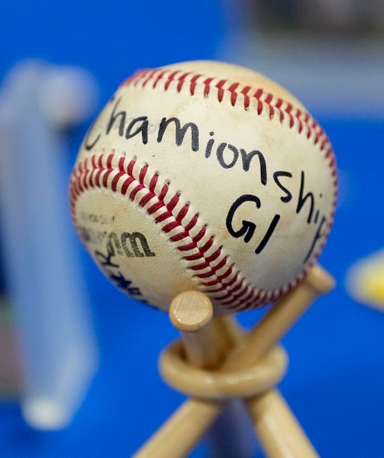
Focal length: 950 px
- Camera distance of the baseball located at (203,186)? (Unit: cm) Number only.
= 25.2
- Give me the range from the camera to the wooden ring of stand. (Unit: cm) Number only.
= 28.3
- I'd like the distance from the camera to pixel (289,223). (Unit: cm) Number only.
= 26.1
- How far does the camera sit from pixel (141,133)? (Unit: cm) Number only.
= 25.8
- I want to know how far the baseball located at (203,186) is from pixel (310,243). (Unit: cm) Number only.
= 3.9
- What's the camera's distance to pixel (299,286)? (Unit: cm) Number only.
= 28.4
